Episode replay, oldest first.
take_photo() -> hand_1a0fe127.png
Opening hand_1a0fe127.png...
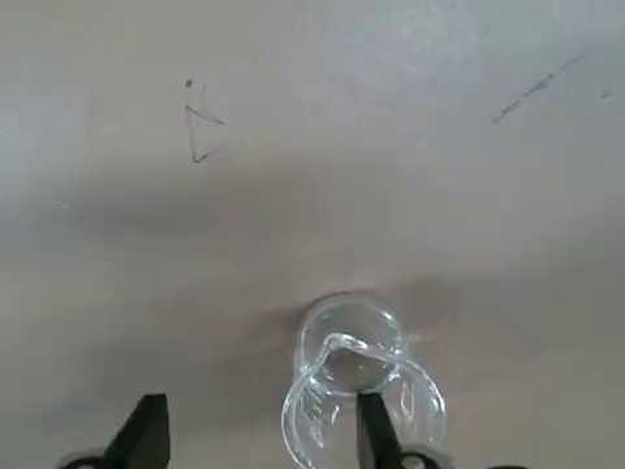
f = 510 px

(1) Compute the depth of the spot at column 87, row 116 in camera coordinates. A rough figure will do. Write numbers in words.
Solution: Nineteen centimetres
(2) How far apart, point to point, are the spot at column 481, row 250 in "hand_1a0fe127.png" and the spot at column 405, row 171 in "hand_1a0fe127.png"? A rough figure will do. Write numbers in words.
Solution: Four centimetres
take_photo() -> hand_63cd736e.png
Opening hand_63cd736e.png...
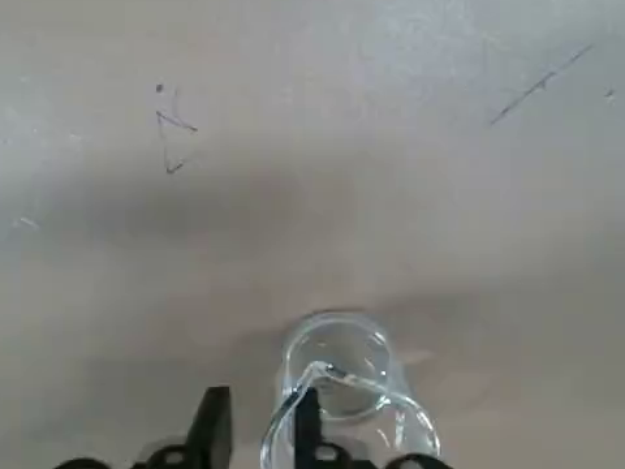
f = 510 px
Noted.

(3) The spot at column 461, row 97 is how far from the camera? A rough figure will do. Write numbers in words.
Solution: Eighteen centimetres
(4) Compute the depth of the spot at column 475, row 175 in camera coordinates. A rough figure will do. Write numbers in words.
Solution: Eighteen centimetres
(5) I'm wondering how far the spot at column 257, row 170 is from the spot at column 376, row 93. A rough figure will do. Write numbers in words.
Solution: Five centimetres
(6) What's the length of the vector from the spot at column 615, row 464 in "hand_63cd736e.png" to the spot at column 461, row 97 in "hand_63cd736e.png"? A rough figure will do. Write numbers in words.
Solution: Sixteen centimetres
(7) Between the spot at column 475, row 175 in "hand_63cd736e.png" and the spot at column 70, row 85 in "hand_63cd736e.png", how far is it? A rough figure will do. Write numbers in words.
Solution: Fifteen centimetres
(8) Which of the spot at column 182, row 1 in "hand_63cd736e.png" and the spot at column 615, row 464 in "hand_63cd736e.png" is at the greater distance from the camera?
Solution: The spot at column 615, row 464 in "hand_63cd736e.png"
